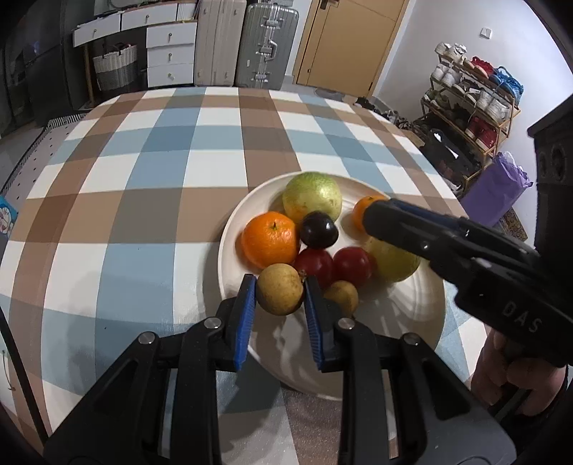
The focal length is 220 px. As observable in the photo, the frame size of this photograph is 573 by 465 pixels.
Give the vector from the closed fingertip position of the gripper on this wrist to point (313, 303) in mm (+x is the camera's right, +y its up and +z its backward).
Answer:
(15, -1, 36)

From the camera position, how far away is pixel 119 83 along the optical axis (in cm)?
102.0

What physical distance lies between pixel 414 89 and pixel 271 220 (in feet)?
7.629

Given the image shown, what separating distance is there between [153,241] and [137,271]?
3.0 cm

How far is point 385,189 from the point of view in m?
0.272

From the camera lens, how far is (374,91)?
2040mm

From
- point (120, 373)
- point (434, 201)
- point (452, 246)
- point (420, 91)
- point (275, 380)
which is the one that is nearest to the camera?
point (120, 373)

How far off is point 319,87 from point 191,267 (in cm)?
239.0

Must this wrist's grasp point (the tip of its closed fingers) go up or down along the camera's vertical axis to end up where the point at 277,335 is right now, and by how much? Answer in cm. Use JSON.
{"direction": "down", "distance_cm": 3.9}

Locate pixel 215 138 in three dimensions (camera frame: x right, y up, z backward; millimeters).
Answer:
(-83, 110, -261)

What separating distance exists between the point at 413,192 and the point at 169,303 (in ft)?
1.097

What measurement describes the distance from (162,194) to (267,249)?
4.88 inches

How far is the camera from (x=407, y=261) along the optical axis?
14.4 cm

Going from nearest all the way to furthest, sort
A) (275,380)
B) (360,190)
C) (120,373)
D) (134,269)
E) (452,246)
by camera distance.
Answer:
(120,373) → (452,246) → (275,380) → (134,269) → (360,190)

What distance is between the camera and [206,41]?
101.3 centimetres

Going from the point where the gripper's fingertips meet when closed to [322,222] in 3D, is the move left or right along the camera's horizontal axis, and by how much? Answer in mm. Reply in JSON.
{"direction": "right", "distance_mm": 28}

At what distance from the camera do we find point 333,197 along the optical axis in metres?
0.164

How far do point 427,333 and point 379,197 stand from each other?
132mm

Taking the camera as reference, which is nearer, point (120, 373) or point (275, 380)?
point (120, 373)

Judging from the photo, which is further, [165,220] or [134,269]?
[165,220]

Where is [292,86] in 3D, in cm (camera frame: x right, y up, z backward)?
(12.1, 134.2, -183.6)

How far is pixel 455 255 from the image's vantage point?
73 mm

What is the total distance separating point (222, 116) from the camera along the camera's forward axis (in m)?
0.302

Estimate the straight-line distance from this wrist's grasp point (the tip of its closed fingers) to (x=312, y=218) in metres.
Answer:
0.046

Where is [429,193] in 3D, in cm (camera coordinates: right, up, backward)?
(25.0, 5.2, -30.4)

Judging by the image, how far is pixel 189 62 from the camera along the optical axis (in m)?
1.117
